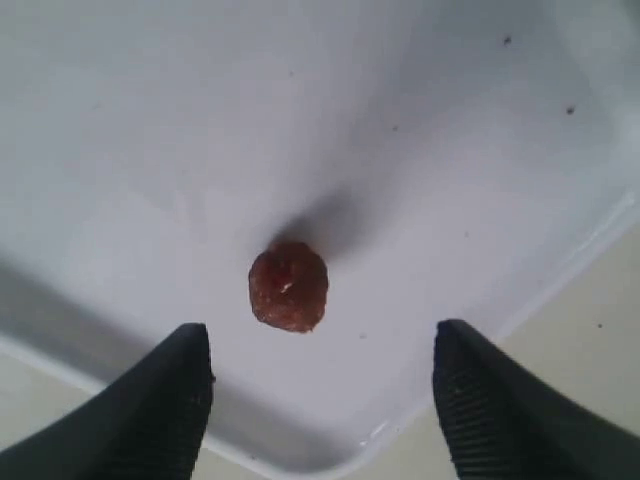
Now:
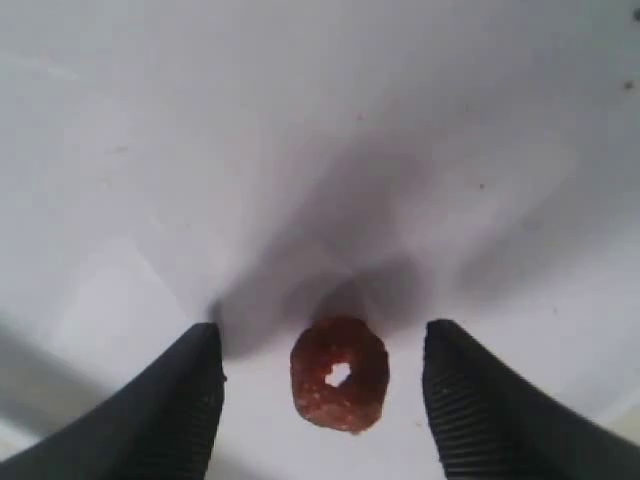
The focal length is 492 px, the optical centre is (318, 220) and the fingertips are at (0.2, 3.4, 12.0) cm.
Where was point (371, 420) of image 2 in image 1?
[315, 320]
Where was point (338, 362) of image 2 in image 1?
[286, 274]
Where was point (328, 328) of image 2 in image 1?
[278, 250]
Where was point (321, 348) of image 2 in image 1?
[272, 265]
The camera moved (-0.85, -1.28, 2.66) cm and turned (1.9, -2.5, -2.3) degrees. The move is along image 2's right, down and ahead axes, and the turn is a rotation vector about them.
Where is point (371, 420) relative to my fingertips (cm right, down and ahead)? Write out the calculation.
Match in image 1: (315, 320)
Lens distortion: small
Without the rotation = (315, 320) rotated by (-1.9, 2.5, 2.3) degrees = (332, 337)
Parallax in y = 337 − 420 = -83 px
Pixels from centre = 337 − 220 = 117 px
Depth = (focal length × move down − pixels from centre × move ahead) / parallax = (492 × (-1.28) − 117 × 2.66) / (-83) = (-629.76 − 311.22) / (-83) = -940.98 / (-83) = 11.3 cm
Right of the camera = (x − centre x) × depth / focal length = (371 − 318) × 11.3 / 492 = 1.2 cm
Down from the camera = (y − centre y) × depth / focal length = (420 − 220) × 11.3 / 492 = 4.6 cm
From the fingertips = (right, down, depth) − fingertips = (1.2, 4.6, 11.3) − (0.2, 3.4, 12.0) = (1.0, 1.2, -0.7) cm
Between the fingers? yes
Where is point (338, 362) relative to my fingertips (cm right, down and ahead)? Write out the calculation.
Match in image 1: (286, 274)
Lens distortion: small
Without the rotation = (286, 274) rotated by (-1.9, 2.5, 2.3) degrees = (305, 290)
Parallax in y = 290 − 362 = -72 px
Pixels from centre = 290 − 220 = 70 px
Depth = (focal length × move down − pixels from centre × move ahead) / parallax = (492 × (-1.28) − 70 × 2.66) / (-72) = (-629.76 − 186.2) / (-72) = -815.96 / (-72) = 11.3 cm
Right of the camera = (x − centre x) × depth / focal length = (338 − 318) × 11.3 / 492 = 0.5 cm
Down from the camera = (y − centre y) × depth / focal length = (362 − 220) × 11.3 / 492 = 3.3 cm
From the fingertips = (right, down, depth) − fingertips = (0.5, 3.3, 11.3) − (0.2, 3.4, 12.0) = (0.3, -0.1, -0.7) cm
Between the fingers? yes
